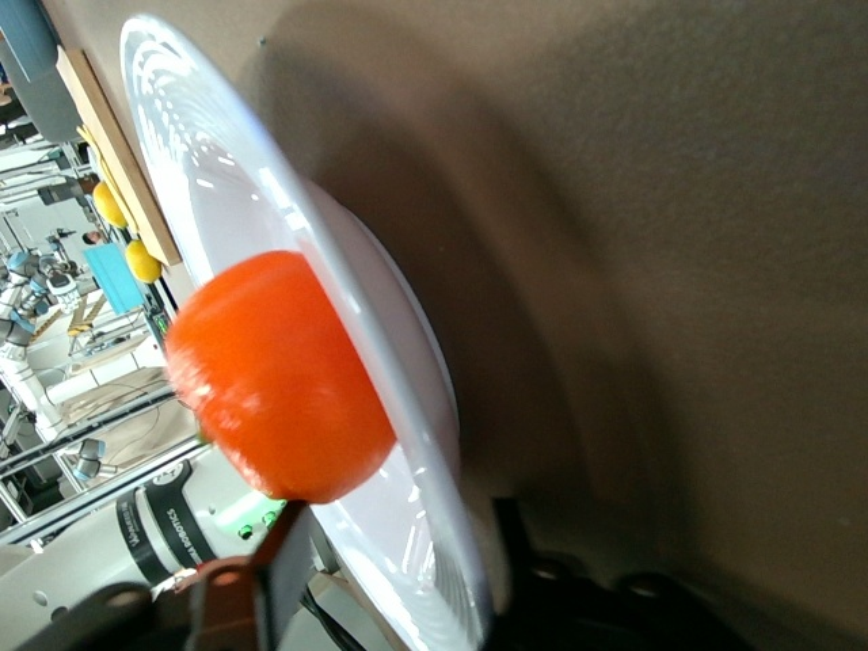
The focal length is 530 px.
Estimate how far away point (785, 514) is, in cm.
7.6
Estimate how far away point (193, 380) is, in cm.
13.5
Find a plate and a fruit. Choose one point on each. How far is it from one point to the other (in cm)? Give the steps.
Plate: pixel (233, 200), depth ≈ 19.0 cm
Fruit: pixel (266, 366), depth ≈ 12.8 cm
Gap in the image plane ≈ 6.5 cm
Depth gap = 19.0 - 12.8 = 6.2 cm
Distance = sqrt(gap in the image plane^2 + depth gap^2) = sqrt(6.5^2 + 6.2^2) = 9.0 cm
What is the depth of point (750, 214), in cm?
6.2
